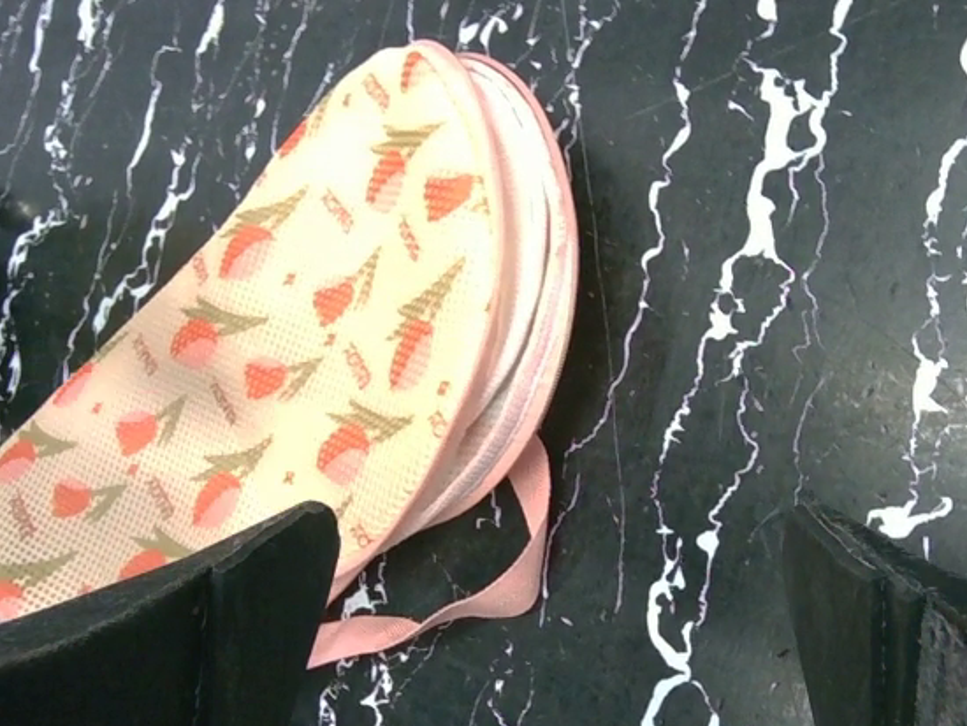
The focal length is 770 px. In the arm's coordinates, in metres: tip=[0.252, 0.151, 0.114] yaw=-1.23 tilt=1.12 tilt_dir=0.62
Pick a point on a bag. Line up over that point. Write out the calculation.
Bag: at (331, 368)
Going straight down, the gripper lands at: (724, 532)
Error right in the picture: about -0.144 m
Error up in the picture: about 0.065 m
Picture right, in the arm's axes = (cos(yaw), sin(yaw)) = (cos(-1.23), sin(-1.23)) = (0.334, -0.942)
Picture up, in the arm's axes = (-sin(yaw), cos(yaw)) = (0.942, 0.334)
Move = error right * picture right + error up * picture up = -0.144 * (0.334, -0.942) + 0.065 * (0.942, 0.334) = (0.013, 0.157) m
Target = tip + move = (0.252, 0.151) + (0.013, 0.157) = (0.265, 0.308) m
Length of the move = sqrt(0.013^2 + 0.157^2) = 0.158 m
Lined up before the move (within 0.02 m)? 0.158 >= 0.02, so no
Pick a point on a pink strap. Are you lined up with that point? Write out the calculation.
Pink strap: at (352, 637)
Going straight down, the gripper lands at: (724, 532)
Error right in the picture: about -0.149 m
Error up in the picture: about -0.036 m
Picture right, in the arm's axes = (cos(yaw), sin(yaw)) = (cos(-1.23), sin(-1.23)) = (0.334, -0.942)
Picture up, in the arm's axes = (-sin(yaw), cos(yaw)) = (0.942, 0.334)
Move = error right * picture right + error up * picture up = -0.149 * (0.334, -0.942) + (-0.036) * (0.942, 0.334) = (-0.084, 0.128) m
Target = tip + move = (0.252, 0.151) + (-0.084, 0.128) = (0.168, 0.279) m
Length of the move = sqrt((-0.084)^2 + 0.128^2) = 0.153 m
Lined up (within 0.02 m)? 0.153 >= 0.02, so no
